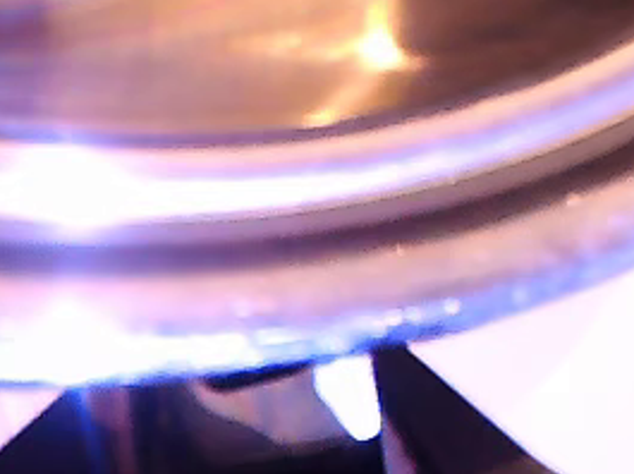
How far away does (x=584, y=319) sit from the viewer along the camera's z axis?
18.22 inches

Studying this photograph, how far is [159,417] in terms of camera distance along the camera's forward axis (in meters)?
0.090

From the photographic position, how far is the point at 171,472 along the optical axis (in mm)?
89

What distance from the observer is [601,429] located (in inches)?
18.96

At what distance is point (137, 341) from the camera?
69 mm

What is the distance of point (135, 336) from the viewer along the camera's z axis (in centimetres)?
6.8

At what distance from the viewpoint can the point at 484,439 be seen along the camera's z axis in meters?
0.104

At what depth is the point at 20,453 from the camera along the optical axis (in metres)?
0.098
